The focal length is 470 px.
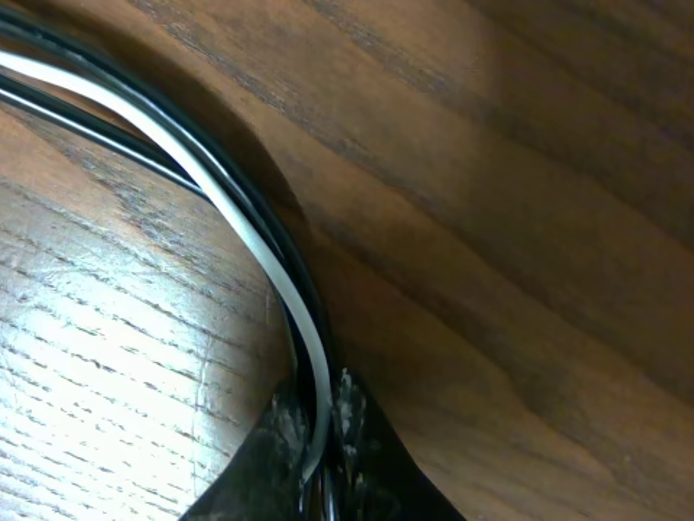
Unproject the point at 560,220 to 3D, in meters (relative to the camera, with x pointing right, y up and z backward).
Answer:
(0.041, 0.008, -0.095)

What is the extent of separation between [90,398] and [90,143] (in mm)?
52

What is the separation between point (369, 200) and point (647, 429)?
78 millimetres

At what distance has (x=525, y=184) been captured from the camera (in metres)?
0.093

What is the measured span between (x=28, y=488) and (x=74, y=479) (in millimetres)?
11

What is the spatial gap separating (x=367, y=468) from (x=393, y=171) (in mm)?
52

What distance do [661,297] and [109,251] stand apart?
0.111 metres

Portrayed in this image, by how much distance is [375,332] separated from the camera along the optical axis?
0.096 meters

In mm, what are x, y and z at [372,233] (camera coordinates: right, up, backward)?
(5, 5, -92)

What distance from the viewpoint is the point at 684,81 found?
3.63 inches

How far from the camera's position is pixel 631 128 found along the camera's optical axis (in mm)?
93

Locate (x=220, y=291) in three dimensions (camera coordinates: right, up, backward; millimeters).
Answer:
(-25, -6, -92)

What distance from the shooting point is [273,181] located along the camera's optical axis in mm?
89

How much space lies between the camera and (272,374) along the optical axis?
0.096m

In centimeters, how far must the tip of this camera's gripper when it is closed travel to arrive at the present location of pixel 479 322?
4.1

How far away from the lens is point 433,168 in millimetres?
91

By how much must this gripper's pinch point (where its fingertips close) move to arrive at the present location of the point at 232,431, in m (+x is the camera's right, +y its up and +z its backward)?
(-0.016, -0.002, -0.003)

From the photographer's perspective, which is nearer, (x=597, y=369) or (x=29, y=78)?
(x=29, y=78)

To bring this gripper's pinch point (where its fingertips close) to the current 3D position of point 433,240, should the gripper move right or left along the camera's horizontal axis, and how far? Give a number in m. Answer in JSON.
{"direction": "right", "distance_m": 0.025}

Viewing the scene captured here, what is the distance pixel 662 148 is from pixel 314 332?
7.6cm

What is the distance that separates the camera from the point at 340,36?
0.085m

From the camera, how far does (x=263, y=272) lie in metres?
0.092
